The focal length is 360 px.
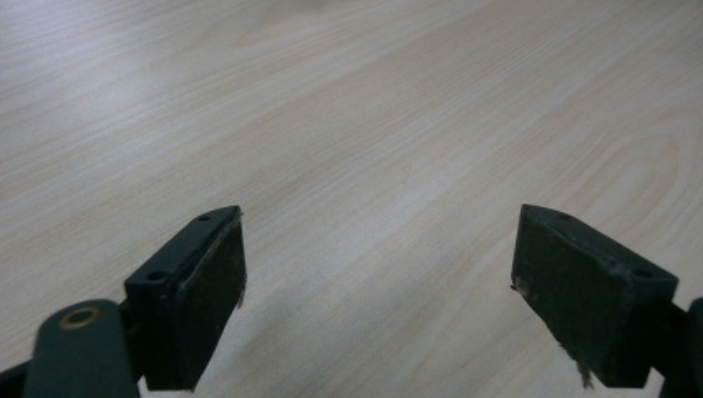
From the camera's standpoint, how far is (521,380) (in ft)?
0.37

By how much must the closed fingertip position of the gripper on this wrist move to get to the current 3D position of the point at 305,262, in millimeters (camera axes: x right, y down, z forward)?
(-26, 15, 16)

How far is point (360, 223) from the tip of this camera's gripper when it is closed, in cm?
2.7

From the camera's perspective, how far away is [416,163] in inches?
6.19

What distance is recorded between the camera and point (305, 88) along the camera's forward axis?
0.18 metres

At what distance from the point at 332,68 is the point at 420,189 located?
83mm

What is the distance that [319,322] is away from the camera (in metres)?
0.12

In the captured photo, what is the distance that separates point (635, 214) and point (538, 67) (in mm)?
95

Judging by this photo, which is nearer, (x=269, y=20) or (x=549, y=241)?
(x=549, y=241)

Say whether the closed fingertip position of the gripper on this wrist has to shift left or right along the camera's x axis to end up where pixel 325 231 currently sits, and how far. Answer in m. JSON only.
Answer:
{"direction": "left", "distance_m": 0.019}

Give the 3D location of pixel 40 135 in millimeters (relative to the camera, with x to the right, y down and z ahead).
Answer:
(-132, -27, 152)

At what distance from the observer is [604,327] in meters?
0.07

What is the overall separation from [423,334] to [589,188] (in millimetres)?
101

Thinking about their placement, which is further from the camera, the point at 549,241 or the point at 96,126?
the point at 96,126

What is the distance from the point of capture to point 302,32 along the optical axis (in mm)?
202

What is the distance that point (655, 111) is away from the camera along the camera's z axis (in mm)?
186

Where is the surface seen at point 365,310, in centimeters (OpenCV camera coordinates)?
(0.5, 3.8, 12.2)

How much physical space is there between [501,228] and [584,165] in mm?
58

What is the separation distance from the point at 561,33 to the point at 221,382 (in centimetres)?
25.5

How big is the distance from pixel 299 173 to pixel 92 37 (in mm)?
142

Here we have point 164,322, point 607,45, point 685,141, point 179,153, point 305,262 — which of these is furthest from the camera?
point 607,45

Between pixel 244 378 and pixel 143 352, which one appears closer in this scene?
pixel 143 352

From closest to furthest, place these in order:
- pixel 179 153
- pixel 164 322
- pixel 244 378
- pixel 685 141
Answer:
pixel 164 322, pixel 244 378, pixel 179 153, pixel 685 141

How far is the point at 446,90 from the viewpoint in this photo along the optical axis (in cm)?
18.4

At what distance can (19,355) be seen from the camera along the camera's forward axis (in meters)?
0.10

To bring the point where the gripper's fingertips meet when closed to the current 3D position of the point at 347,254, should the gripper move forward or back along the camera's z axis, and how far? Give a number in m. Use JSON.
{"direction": "forward", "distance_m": 0.019}

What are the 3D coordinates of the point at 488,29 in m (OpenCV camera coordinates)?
(0.082, -0.102, 0.215)
